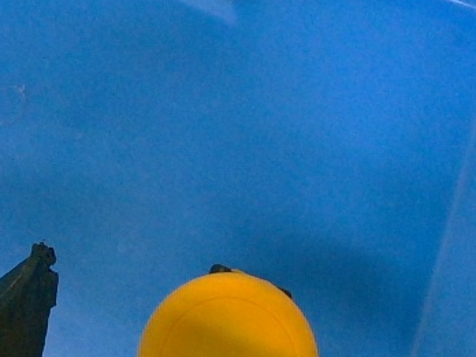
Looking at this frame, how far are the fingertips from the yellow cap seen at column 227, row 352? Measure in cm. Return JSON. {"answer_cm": 2.3}
